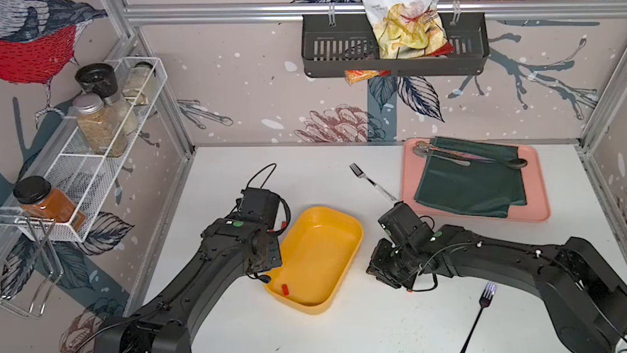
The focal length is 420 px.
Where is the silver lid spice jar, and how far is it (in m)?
(96, 130), 0.730 m
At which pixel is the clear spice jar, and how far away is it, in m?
(136, 85), 0.857 m
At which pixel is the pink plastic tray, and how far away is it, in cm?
(536, 181), 113.3 cm
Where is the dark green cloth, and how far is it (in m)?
(487, 190), 1.124 m
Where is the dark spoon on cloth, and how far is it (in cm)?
(447, 154), 120.9 cm
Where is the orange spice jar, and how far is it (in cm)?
(36, 197), 59.7 cm
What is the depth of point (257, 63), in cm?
108.8
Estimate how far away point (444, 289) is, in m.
0.946
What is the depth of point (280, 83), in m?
1.142
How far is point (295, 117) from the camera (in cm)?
123.0
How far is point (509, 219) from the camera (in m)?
1.075
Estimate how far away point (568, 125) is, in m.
1.242
